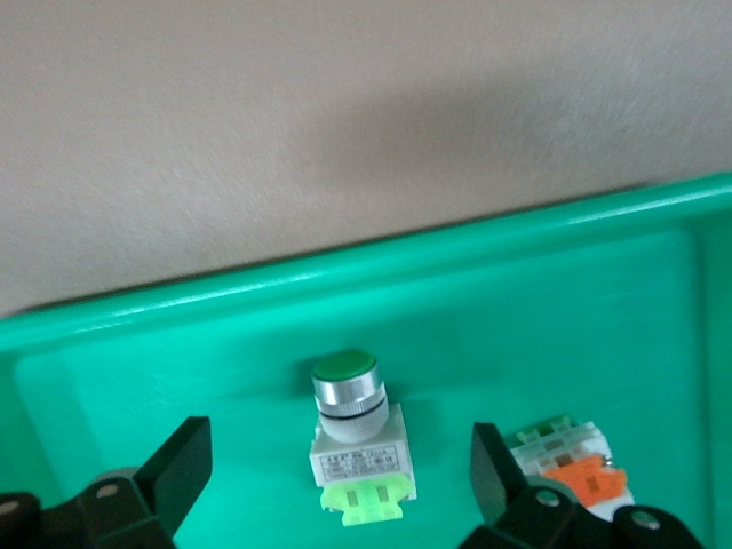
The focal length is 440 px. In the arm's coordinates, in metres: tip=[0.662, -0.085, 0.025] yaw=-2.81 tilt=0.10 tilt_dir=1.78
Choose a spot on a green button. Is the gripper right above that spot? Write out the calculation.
Green button: at (347, 365)
Spot straight below the gripper: (342, 445)
Gap right in the image ≈ 0.002 m
Gap up in the image ≈ 0.027 m
Image right, in the arm's axes = (cos(yaw), sin(yaw)) = (cos(-2.81), sin(-2.81)) = (-0.946, -0.326)
Image up, in the arm's axes = (-sin(yaw), cos(yaw)) = (0.326, -0.946)
Move = gap right · image right + gap up · image up = 0.002 · (-0.946, -0.326) + 0.027 · (0.326, -0.946) = (0.007, -0.026) m
Target = tip + move = (0.662, -0.085) + (0.007, -0.026) = (0.669, -0.111) m
Length of the move = √(0.007² + (-0.026)²) = 0.027 m
Lined up (within 0.02 m)? 0.027 ≥ 0.02, so no
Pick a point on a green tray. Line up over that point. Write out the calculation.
Green tray: at (586, 309)
Spot straight below the gripper: (342, 445)
Gap right in the image ≈ 0.100 m
Gap up in the image ≈ 0.044 m
Image right, in the arm's axes = (cos(yaw), sin(yaw)) = (cos(-2.81), sin(-2.81)) = (-0.946, -0.326)
Image up, in the arm's axes = (-sin(yaw), cos(yaw)) = (0.326, -0.946)
Move = gap right · image right + gap up · image up = 0.100 · (-0.946, -0.326) + 0.044 · (0.326, -0.946) = (-0.080, -0.074) m
Target = tip + move = (0.662, -0.085) + (-0.080, -0.074) = (0.582, -0.159) m
Length of the move = √((-0.080)² + (-0.074)²) = 0.109 m
Already lined up (within 0.02 m)? 0.109 ≥ 0.02, so no
